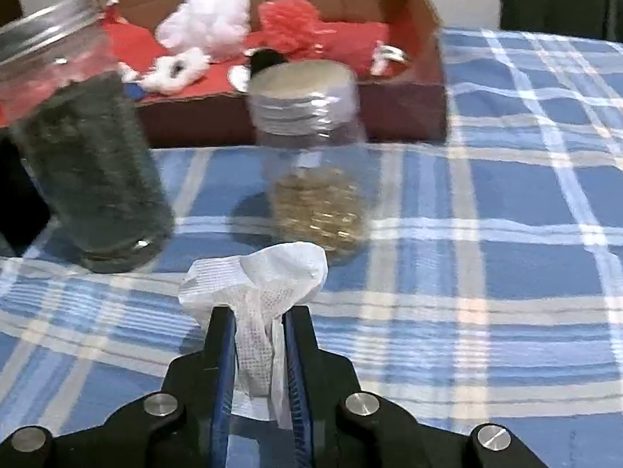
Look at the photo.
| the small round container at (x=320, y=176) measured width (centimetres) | 4 |
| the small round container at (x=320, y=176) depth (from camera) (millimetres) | 159 |
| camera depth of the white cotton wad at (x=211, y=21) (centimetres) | 37 |
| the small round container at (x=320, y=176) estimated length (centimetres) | 8 |
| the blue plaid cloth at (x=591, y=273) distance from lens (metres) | 0.14 |
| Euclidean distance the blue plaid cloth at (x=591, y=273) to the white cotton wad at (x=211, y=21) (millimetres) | 358 |
